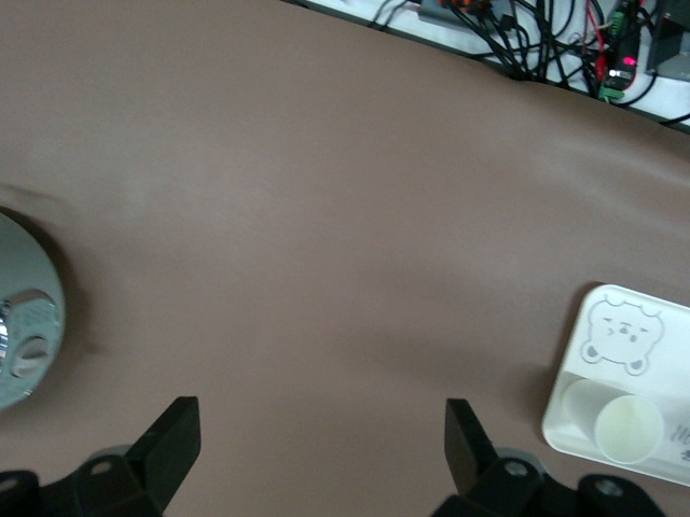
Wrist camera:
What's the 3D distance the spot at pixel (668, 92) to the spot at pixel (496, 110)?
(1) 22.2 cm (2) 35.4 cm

1

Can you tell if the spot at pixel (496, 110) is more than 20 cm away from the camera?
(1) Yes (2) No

1

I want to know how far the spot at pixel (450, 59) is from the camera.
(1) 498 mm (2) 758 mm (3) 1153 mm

1

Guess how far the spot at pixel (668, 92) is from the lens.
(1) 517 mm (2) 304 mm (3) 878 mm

1

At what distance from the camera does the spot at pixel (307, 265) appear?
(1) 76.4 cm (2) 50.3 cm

2

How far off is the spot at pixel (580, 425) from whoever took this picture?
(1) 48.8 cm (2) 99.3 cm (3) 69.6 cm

1

